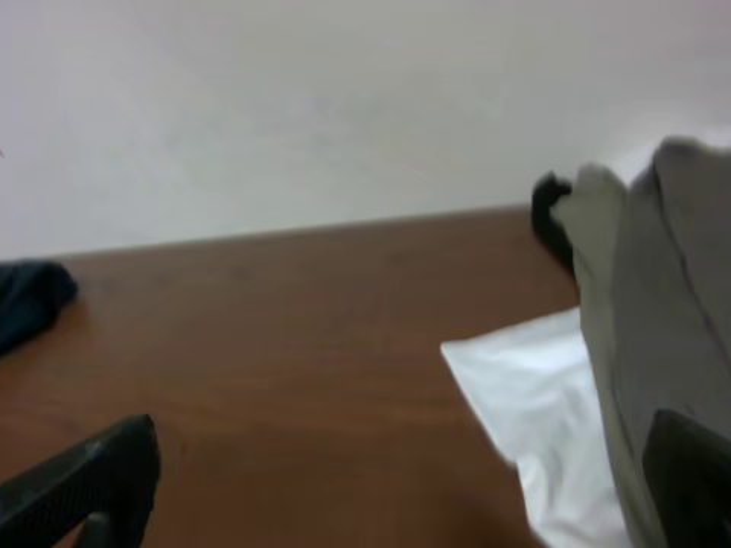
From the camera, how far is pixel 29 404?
0.476 meters

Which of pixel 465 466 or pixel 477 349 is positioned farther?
pixel 477 349

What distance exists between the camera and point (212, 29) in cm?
56.4

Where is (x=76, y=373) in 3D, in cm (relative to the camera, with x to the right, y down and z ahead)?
(-28.2, 9.8, 50.1)

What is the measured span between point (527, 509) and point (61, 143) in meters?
0.739

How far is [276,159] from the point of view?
24.93 inches

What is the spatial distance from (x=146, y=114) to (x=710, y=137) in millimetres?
658

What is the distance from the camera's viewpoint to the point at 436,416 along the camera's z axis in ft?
1.096

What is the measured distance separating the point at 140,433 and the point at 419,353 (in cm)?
31.6

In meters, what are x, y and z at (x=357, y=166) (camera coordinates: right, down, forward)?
(-0.009, -0.132, 0.610)

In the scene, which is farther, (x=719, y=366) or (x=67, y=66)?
(x=67, y=66)

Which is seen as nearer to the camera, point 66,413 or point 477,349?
point 477,349

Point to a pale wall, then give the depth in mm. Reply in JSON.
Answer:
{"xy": [296, 105], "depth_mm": 587}

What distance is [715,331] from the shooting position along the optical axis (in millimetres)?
314

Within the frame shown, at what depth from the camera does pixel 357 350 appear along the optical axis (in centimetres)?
42.1

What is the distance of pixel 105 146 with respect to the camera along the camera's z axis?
0.689 m

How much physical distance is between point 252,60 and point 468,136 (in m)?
0.262

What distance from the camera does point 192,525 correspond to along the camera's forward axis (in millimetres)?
309
